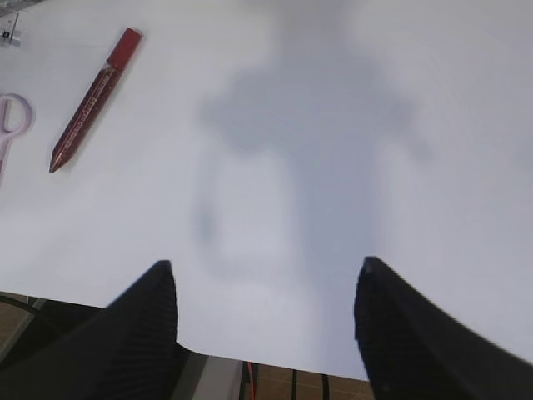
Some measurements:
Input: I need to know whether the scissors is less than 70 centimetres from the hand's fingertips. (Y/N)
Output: Y
